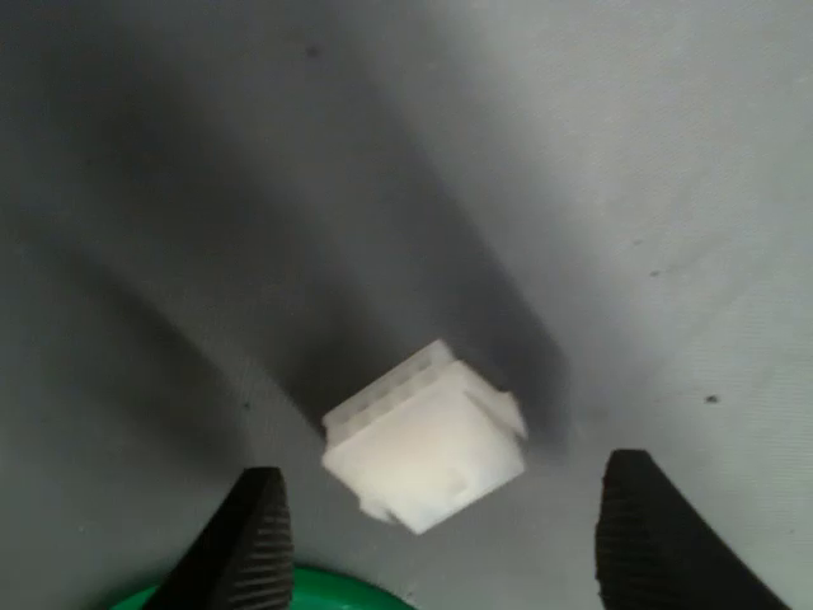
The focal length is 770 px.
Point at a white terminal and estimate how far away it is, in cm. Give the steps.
Pixel: (422, 444)
Edge pixels: (353, 490), (500, 392)
Size in pixels = sqrt((500 - 353)**2 + (490 - 392)**2) = 177 px
Actual size ~ 3.0 cm
Distance = focal length * actual size / size in pixels = 770 * 3.0 / 177 = 13.1 cm
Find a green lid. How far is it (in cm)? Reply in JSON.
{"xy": [320, 590], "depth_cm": 14.5}
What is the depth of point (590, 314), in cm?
12.6
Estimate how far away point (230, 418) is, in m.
0.131
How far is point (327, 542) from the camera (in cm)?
14.6
